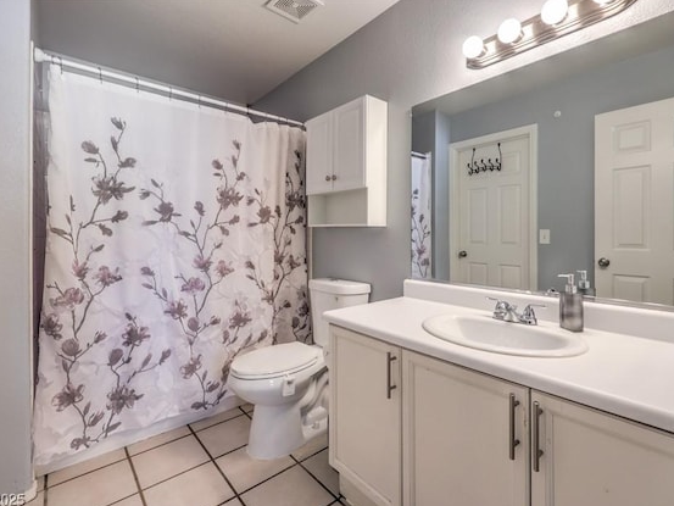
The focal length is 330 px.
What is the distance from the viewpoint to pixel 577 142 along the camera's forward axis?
1.13 m

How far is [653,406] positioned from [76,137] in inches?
84.2

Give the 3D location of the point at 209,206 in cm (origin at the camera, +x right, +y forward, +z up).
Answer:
(-71, 187, 26)

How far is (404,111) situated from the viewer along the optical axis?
1708 mm

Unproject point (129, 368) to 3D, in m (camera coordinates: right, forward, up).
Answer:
(-1.03, 1.69, -0.58)

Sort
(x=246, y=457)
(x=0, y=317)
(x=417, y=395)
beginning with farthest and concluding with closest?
(x=246, y=457) → (x=0, y=317) → (x=417, y=395)

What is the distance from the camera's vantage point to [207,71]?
8.12 ft

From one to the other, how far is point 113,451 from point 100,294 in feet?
2.65

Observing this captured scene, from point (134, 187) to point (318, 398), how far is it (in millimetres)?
1463

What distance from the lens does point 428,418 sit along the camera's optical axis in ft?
3.22

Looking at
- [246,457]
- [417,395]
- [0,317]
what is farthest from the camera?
[246,457]

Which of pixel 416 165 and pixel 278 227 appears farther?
pixel 278 227

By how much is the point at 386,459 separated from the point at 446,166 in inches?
47.9

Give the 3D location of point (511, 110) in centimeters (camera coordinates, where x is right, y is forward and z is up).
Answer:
(70, 132, 57)

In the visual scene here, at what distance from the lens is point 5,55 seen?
1.30 meters

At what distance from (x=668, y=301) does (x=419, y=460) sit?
0.88 metres

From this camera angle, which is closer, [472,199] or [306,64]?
[472,199]

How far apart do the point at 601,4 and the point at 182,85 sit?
273 cm

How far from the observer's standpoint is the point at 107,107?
159cm

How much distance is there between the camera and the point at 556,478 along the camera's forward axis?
0.72 metres

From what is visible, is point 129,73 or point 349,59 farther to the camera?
point 129,73

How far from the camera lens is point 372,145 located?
1.72 metres

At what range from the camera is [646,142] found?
38.8 inches
